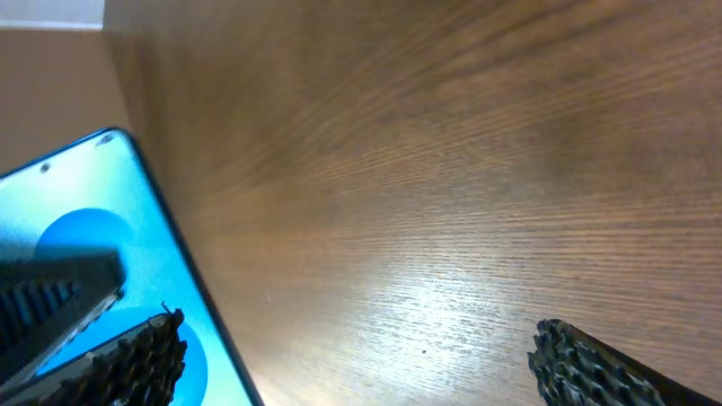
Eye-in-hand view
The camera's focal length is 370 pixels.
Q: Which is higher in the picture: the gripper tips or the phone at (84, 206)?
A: The phone at (84, 206) is higher in the picture.
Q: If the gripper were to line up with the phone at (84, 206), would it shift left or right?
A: I'm going with left.
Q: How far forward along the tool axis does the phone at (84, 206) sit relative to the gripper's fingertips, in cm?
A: Something like 6.8 cm.
